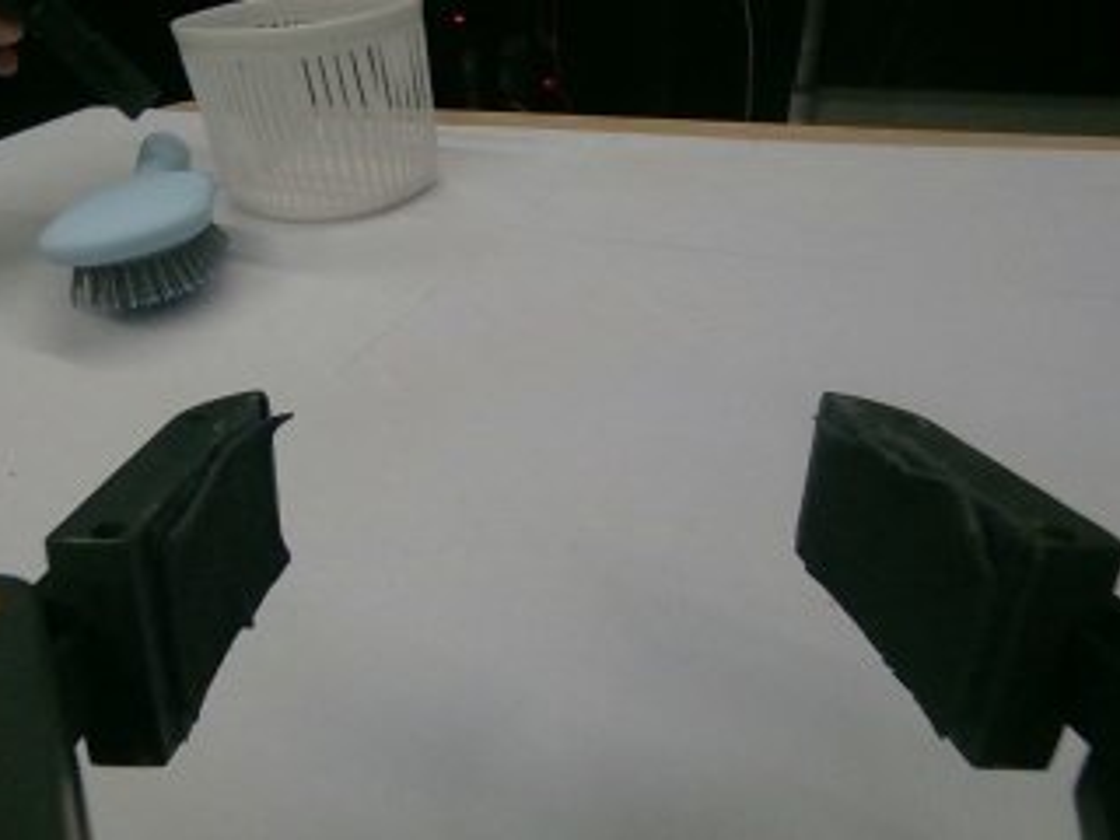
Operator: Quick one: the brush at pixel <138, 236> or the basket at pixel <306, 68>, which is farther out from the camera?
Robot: Looks like the basket.
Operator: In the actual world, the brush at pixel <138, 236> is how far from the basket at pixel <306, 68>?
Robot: 11.5 centimeters or so.
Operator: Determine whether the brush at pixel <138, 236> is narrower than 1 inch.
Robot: no
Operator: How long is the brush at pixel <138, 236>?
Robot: 8.2 centimeters or so.
